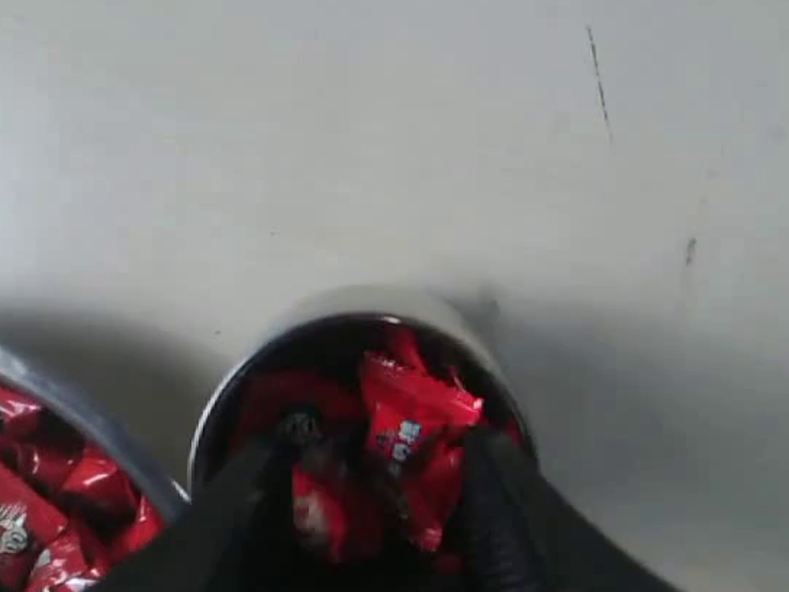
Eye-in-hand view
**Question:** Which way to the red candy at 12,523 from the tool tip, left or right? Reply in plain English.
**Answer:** Left, no doubt.

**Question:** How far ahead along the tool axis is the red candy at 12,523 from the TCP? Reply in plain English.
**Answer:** I'd say 2.3 inches.

